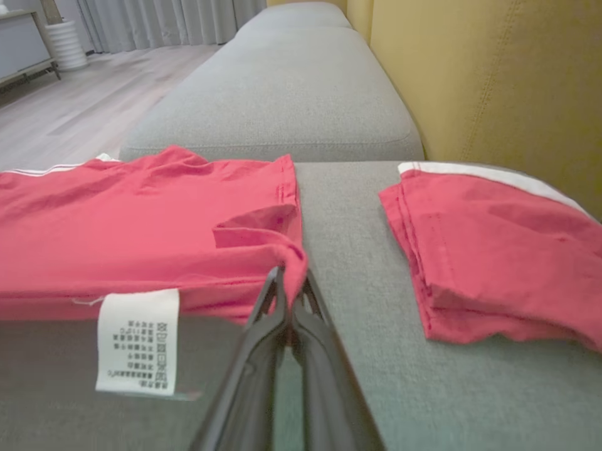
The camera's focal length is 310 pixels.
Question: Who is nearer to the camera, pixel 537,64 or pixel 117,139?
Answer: pixel 537,64

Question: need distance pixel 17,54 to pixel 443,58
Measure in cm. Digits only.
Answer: 286.4

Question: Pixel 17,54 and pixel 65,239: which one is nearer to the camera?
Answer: pixel 65,239

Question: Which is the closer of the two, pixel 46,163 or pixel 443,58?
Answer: pixel 443,58

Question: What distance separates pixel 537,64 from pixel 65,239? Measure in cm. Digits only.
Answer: 53.8

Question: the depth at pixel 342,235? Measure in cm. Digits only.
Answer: 25.8

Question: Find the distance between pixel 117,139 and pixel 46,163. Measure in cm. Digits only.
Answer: 30.9

